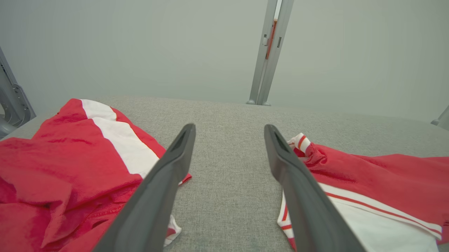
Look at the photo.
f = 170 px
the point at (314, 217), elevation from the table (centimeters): 13.3
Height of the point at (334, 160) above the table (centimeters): 3.6
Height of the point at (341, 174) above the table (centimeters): 2.5
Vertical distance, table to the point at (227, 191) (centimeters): 0.0
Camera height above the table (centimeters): 18.8
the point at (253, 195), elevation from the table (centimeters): 0.0
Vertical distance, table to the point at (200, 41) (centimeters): 7.7
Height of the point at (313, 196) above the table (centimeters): 13.4
